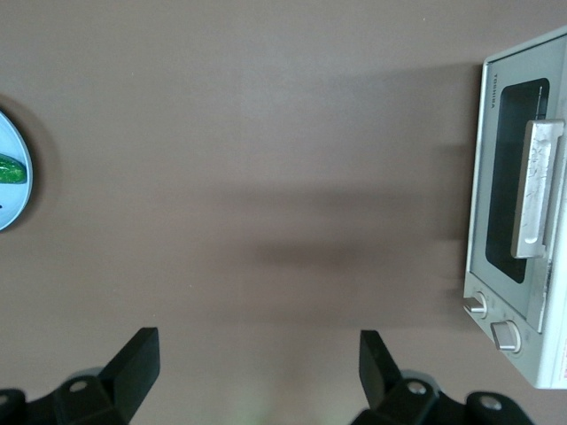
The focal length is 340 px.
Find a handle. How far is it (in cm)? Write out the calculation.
Position in the image: (540, 190)
Endpoints: (524, 258), (545, 119)
Span in the image = √((545 - 524)² + (258 - 119)²) = 141 px
True span ≈ 13.4 cm
Depth = focal length · true span / span in the image = 340 · 13.4 / 141 = 32.3 cm
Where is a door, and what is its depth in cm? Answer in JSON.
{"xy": [506, 204], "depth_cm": 40.5}
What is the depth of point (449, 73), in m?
0.476
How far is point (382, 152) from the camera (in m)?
0.506
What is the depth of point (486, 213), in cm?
46.0
